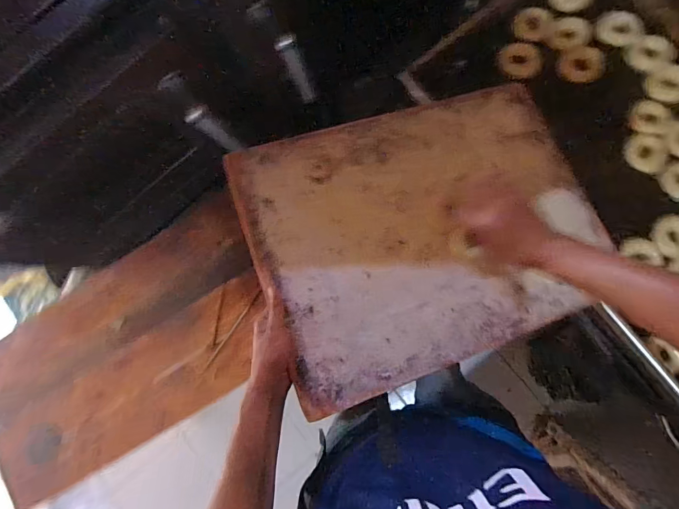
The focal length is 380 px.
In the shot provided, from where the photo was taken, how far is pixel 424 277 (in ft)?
1.99

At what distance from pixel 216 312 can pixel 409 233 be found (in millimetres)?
597

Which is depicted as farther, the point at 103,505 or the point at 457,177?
the point at 103,505

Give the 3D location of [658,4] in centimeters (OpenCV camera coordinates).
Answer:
(62.4, -49.0, 69.6)

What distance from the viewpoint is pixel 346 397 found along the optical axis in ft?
1.84

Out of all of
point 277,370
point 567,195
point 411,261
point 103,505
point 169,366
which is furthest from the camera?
point 103,505

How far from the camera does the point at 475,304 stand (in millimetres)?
609

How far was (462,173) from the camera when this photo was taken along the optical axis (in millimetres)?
651

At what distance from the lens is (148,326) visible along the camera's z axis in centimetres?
102.8

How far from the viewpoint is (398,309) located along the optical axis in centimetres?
59.5

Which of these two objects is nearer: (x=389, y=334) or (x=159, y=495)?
(x=389, y=334)

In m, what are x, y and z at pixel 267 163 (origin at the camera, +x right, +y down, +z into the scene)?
(-0.120, -0.155, 0.626)

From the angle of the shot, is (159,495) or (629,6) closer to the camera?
(629,6)

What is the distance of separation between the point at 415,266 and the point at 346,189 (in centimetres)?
17.1

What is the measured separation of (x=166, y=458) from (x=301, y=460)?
4.898 feet

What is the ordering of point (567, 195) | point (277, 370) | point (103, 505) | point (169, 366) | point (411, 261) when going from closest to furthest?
point (277, 370), point (411, 261), point (567, 195), point (169, 366), point (103, 505)

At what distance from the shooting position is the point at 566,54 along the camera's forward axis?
0.77 m

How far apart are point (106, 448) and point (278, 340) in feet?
2.48

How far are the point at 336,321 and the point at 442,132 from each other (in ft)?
1.28

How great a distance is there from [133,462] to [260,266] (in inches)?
66.43

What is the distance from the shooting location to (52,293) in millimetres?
1551

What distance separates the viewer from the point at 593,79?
744 mm

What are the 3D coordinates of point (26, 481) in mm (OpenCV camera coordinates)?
(-816, 587, 1035)
